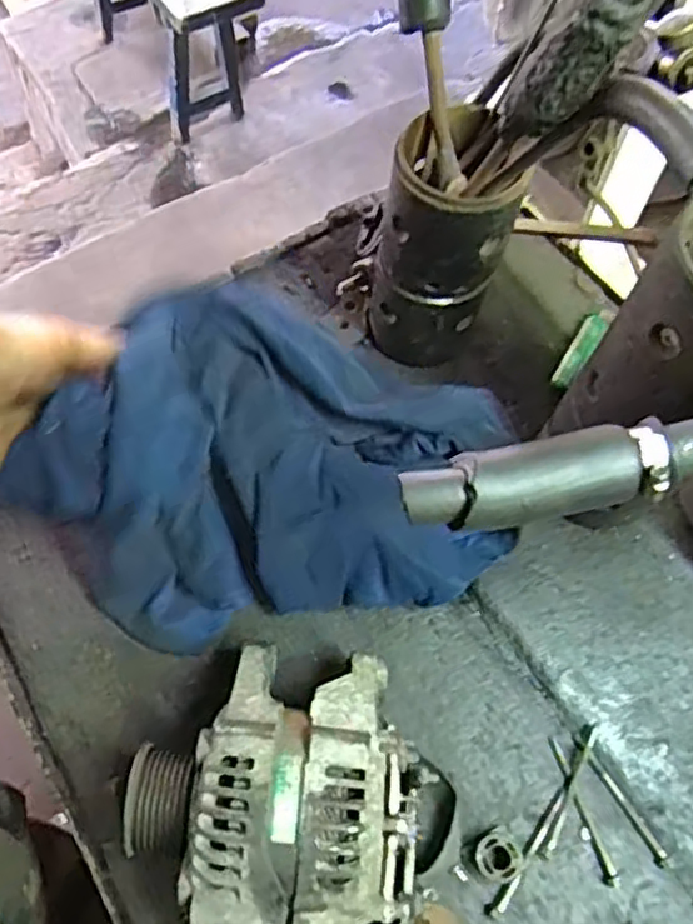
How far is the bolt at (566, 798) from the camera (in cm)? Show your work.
Edge pixels: (555, 740), (546, 858)
True span ≈ 7.0 cm
Span in the image = sqrt((555 - 546)^2 + (858 - 740)^2) = 118 px
Focal length ≈ 760 px
Distance from the camera = focal length * true span / span in the image = 760 * 7.0 / 118 = 45.1 cm
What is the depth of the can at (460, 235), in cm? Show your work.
Edge pixels: (479, 106), (402, 363)
True span ≈ 18.1 cm
Span in the image = sqrt((479 - 402)^2 + (363 - 106)^2) = 268 px
Distance from the camera = focal length * true span / span in the image = 760 * 18.1 / 268 = 51.3 cm
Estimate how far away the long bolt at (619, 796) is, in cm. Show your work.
Edge pixels: (582, 730), (662, 868)
True span ≈ 9.4 cm
Span in the image = sqrt((662 - 582)^2 + (868 - 730)^2) = 160 px
Distance from the camera = focal length * true span / span in the image = 760 * 9.4 / 160 = 44.6 cm
